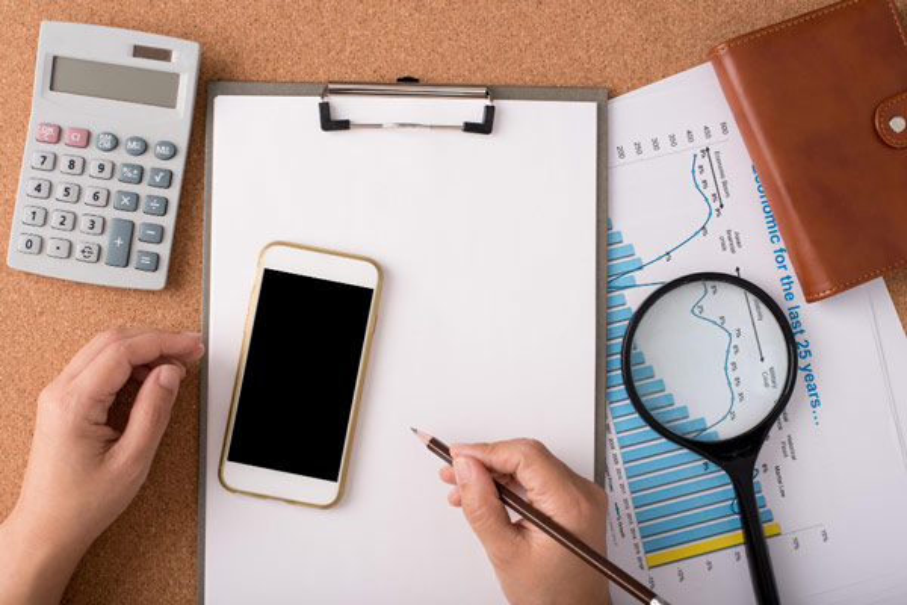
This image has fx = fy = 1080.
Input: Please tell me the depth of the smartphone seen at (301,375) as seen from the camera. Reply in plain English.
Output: The camera sees the smartphone seen at (301,375) at a depth of 58.7 centimetres.
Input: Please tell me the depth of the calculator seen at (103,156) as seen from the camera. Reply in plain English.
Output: The camera sees the calculator seen at (103,156) at a depth of 58.3 centimetres.
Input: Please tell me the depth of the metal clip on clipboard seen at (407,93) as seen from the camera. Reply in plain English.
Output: The camera sees the metal clip on clipboard seen at (407,93) at a depth of 59.3 centimetres.
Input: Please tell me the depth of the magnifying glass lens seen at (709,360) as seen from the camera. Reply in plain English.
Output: The camera sees the magnifying glass lens seen at (709,360) at a depth of 59.1 centimetres.
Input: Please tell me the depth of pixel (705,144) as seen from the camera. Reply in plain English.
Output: The camera sees pixel (705,144) at a depth of 60.8 centimetres.
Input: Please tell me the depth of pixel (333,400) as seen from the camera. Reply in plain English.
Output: The camera sees pixel (333,400) at a depth of 58.8 centimetres.
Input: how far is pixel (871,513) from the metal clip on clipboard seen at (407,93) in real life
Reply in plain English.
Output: The estimated distance from pixel (871,513) to the metal clip on clipboard seen at (407,93) is 34.9 centimetres.
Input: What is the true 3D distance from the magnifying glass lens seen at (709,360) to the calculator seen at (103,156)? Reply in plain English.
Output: The estimated distance from the calculator seen at (103,156) to the magnifying glass lens seen at (709,360) is 34.7 centimetres.
